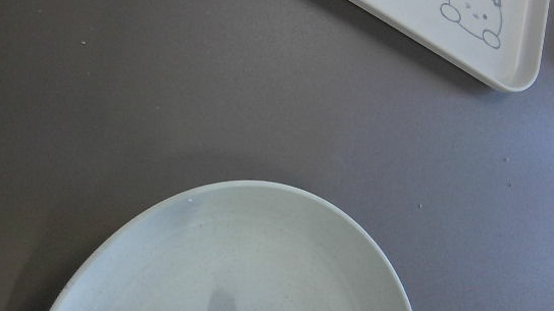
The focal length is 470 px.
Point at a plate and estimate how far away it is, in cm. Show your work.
Position in the image: (214, 231)
Edges: (72, 277), (397, 277)
Apparent span = 397 - 72 = 325 px
Actual span ≈ 16.7 cm
Depth = focal length * actual span / apparent span = 470 * 16.7 / 325 = 24.2 cm
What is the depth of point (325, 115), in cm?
28.6
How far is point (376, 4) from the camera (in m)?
0.31
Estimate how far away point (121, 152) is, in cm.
23.7
